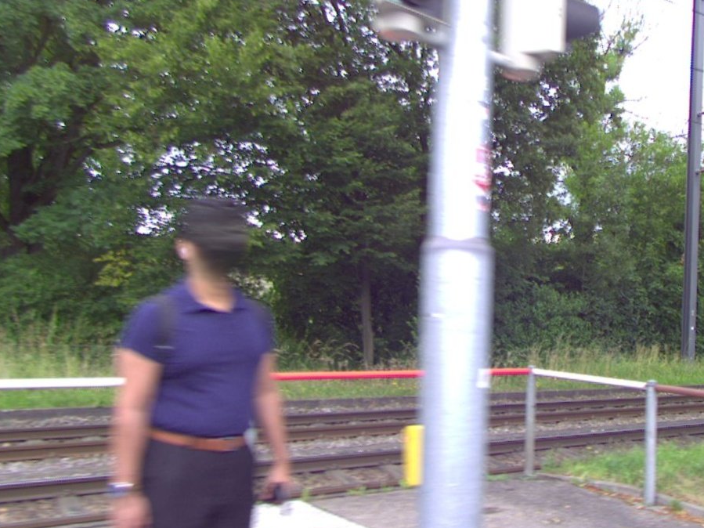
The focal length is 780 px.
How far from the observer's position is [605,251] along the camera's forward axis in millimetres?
22742

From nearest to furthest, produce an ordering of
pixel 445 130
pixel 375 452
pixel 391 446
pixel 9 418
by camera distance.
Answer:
pixel 445 130 < pixel 375 452 < pixel 391 446 < pixel 9 418

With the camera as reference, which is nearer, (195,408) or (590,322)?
(195,408)

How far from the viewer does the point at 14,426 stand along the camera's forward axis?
1087 centimetres

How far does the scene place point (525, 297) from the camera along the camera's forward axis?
894 inches

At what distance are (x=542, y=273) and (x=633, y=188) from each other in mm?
3892

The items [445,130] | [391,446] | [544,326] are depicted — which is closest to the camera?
[445,130]

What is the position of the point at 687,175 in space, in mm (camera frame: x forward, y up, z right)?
(23665, 2756, 10578)

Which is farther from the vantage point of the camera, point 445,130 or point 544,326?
point 544,326

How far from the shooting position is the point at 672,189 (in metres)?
23.9

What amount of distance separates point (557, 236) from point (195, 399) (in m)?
21.8

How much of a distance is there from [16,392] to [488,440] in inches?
286

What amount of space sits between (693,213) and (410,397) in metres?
12.1

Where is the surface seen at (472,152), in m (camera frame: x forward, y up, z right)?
(2.53, 0.35, 0.40)

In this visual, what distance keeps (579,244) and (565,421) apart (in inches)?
490

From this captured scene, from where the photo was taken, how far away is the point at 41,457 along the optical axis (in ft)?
29.7

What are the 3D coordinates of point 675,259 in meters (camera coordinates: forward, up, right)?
(24.20, 0.18, 10.51)

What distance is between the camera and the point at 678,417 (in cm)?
1295

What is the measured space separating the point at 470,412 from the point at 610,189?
1201cm

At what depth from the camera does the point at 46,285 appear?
18.0 m

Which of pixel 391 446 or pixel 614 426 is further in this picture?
pixel 614 426

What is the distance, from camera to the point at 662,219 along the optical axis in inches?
936

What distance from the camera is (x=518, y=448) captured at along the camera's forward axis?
950 centimetres
